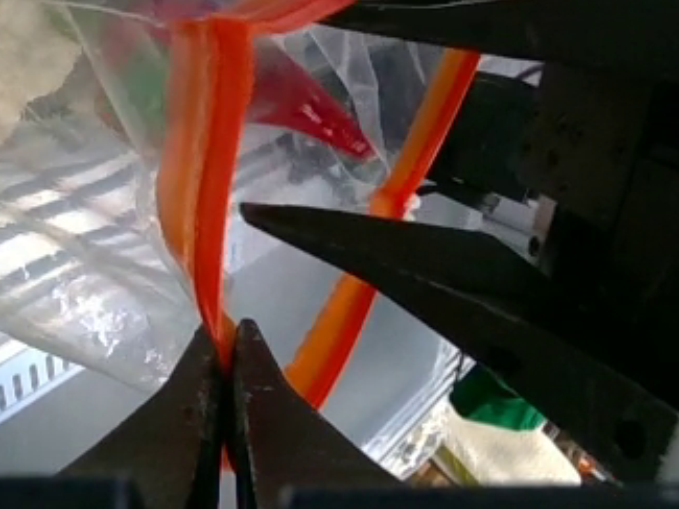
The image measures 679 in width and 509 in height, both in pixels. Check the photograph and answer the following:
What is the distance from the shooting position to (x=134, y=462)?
83 millimetres

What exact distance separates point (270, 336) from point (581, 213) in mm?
447

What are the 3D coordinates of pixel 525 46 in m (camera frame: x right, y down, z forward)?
(0.041, -0.047, 0.188)

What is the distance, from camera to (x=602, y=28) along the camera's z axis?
17.8cm

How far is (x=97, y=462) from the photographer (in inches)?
3.26

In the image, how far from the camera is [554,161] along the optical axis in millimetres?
242

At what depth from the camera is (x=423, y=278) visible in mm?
209

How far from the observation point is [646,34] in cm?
17.3

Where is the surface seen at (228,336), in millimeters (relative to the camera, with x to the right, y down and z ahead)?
(-18, 13, 132)

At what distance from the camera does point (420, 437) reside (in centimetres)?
114.6

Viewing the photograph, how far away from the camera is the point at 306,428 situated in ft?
0.315

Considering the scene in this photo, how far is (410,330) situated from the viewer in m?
0.925

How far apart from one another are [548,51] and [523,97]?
0.377 meters

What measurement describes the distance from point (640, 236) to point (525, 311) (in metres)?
0.032

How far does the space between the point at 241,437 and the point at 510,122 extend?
0.479 m

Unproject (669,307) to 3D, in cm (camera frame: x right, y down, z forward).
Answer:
(7.3, 1.2, 19.4)
